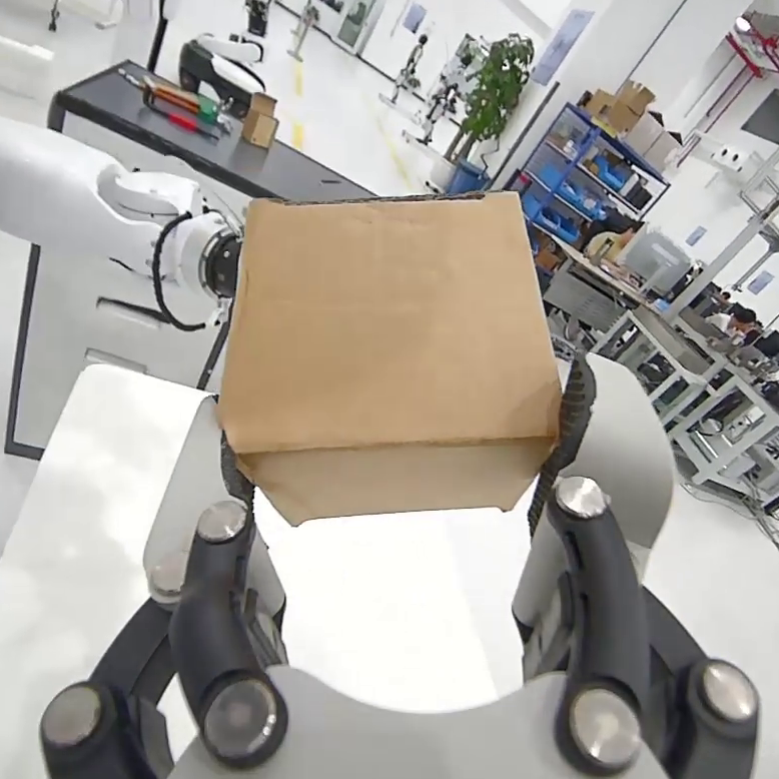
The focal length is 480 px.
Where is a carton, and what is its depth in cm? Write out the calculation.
Position in the image: (388, 354)
Endpoints: (225, 364), (553, 356)
Apparent size = sqrt((553 - 225)^2 + (364 - 356)^2) = 328 px
Physical size ≈ 7.7 cm
Depth = focal length * physical size / apparent size = 480 * 7.7 / 328 = 11.3 cm
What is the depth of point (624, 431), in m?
0.095
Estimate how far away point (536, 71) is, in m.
4.846
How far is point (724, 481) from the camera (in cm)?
375.1
